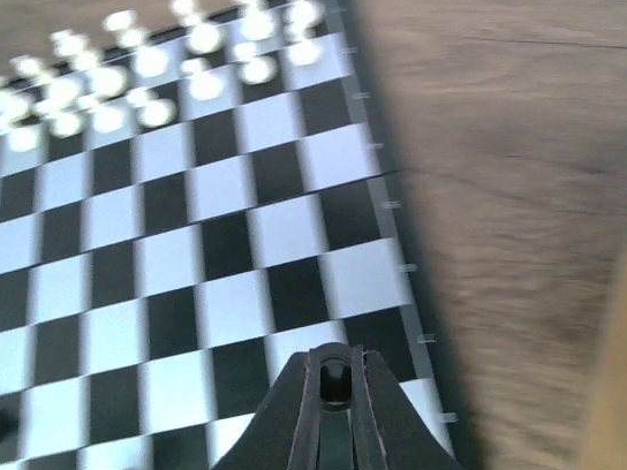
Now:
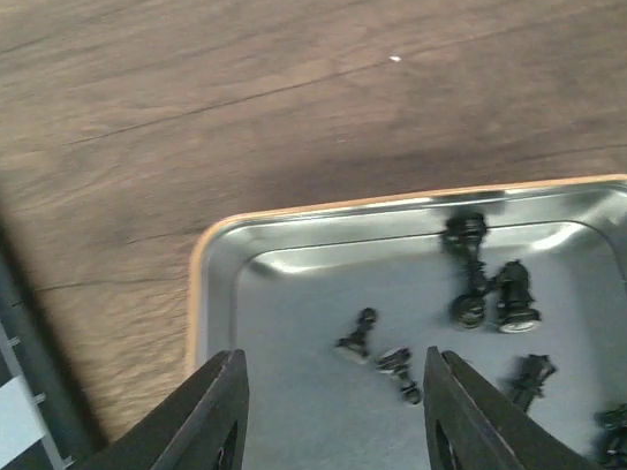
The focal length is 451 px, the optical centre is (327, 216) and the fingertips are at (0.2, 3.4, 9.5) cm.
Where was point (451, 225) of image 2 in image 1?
out of view
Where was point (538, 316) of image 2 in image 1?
out of view
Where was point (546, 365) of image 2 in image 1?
out of view
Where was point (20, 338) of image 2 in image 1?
[400, 203]
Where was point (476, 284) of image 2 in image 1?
out of view
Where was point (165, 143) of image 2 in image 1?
[573, 69]
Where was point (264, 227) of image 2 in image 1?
out of view
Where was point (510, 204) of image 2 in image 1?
out of view
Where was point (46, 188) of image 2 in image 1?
[429, 72]
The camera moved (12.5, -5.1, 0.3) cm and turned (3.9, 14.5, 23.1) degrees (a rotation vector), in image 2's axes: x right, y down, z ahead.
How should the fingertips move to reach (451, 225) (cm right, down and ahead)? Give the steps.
In image 1: out of view, so can't triangulate
Depth ~ 20.7 cm
Right of the camera = (x - centre x) * depth / focal length = (451 - 327) * 20.7 / 451 = 5.7 cm
Down from the camera = (y - centre y) * depth / focal length = (225 - 216) * 20.7 / 451 = 0.4 cm
Offset = (right, down, depth) - fingertips = (5.7, 0.4, 20.7) - (0.2, 3.4, 9.5) = (5.5, -3.0, 11.2) cm
Would the fingertips close on that exact spot? no
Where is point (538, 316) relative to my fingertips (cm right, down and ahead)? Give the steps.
In image 1: out of view, so can't triangulate
Depth ~ 19.5 cm
Right of the camera = (x - centre x) * depth / focal length = (538 - 327) * 19.5 / 451 = 9.1 cm
Down from the camera = (y - centre y) * depth / focal length = (316 - 216) * 19.5 / 451 = 4.3 cm
Offset = (right, down, depth) - fingertips = (9.1, 4.3, 19.5) - (0.2, 3.4, 9.5) = (8.9, 0.9, 10.0) cm
Would the fingertips close on that exact spot? no
